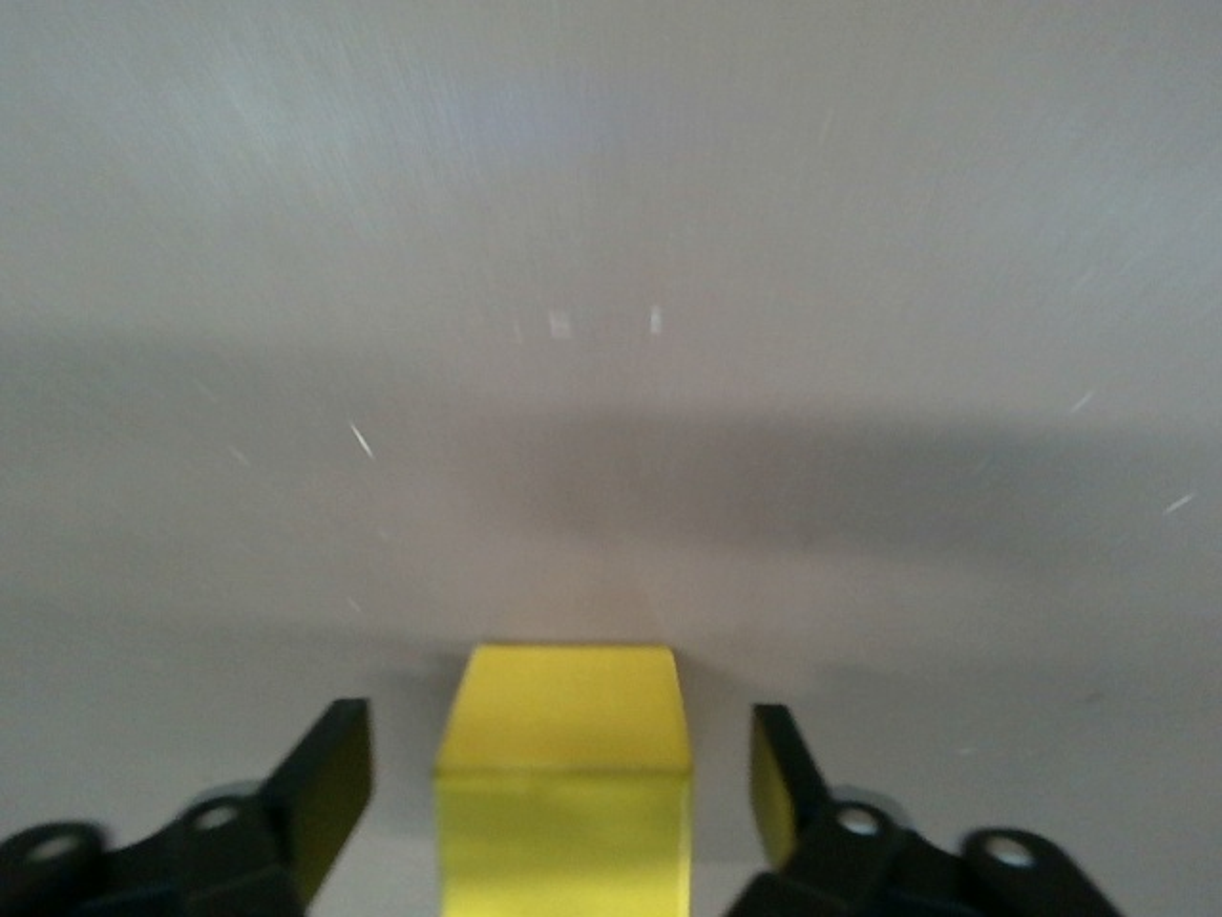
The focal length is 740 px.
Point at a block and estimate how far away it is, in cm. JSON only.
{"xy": [564, 803], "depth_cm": 13.8}
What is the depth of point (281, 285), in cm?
17.1
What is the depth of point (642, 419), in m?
0.175
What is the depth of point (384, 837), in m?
0.203
